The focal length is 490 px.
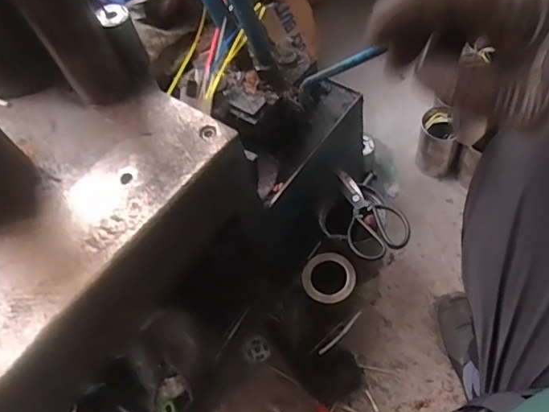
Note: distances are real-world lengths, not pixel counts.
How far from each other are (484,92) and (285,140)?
1.899 ft

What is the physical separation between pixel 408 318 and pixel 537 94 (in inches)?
29.00

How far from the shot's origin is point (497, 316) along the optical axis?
481 mm

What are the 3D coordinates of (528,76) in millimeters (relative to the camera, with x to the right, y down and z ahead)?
(124, -64, 223)

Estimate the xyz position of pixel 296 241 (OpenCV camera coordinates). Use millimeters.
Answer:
(47, 70, 953)

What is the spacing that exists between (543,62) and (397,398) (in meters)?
0.728

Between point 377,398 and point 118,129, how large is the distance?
587 millimetres

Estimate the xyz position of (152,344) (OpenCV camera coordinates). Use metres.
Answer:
(-0.186, 0.222, 0.829)

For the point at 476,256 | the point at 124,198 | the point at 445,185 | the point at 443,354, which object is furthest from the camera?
the point at 445,185

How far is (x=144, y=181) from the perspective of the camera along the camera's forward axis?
583 mm

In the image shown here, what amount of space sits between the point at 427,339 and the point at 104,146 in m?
0.622

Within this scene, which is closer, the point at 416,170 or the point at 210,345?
the point at 210,345

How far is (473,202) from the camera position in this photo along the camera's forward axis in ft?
1.718

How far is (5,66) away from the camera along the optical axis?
652mm

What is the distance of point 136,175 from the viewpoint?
592mm

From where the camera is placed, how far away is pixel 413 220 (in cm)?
101.4

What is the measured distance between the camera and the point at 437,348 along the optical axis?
0.851 meters

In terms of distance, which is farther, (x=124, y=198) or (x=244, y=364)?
(x=244, y=364)

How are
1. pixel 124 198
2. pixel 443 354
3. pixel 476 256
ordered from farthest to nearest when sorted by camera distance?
pixel 443 354, pixel 124 198, pixel 476 256

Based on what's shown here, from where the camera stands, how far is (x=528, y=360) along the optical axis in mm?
457

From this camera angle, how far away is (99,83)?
2.073 feet

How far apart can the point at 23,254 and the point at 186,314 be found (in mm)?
334

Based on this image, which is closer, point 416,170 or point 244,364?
point 244,364
